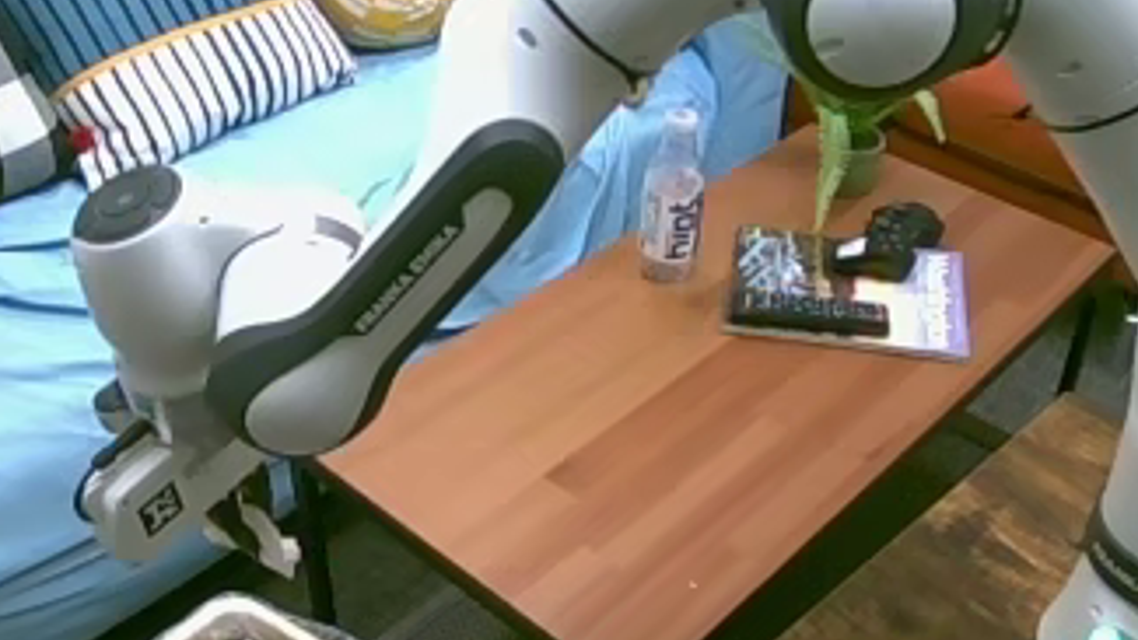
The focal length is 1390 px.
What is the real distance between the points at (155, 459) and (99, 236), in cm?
17.4
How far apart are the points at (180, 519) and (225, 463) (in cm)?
4.8
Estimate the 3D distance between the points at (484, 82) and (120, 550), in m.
0.414
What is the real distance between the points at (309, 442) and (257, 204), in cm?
15.2
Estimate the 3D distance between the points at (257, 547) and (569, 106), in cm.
47.4
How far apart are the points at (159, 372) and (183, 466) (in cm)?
9.5
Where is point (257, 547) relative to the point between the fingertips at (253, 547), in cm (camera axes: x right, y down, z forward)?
0.6, -0.3, -1.7
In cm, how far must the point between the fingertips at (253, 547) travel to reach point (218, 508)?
8.3
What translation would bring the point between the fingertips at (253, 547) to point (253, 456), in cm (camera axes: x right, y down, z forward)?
1.7, -7.8, -7.4
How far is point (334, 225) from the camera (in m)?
0.850
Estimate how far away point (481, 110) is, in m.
0.733
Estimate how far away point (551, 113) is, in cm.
74.2
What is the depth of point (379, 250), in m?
0.750
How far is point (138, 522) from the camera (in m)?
0.912
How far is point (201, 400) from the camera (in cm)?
88.2
